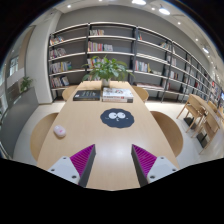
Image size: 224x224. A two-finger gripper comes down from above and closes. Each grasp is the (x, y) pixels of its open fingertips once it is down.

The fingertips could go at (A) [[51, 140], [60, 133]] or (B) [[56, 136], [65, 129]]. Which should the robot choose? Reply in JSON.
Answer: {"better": "B", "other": "finger_hits_object"}

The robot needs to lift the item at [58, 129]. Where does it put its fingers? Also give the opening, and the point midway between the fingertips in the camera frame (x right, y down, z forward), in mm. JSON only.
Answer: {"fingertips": [[55, 136], [64, 128]], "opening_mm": 76, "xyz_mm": [-292, 115, 419]}

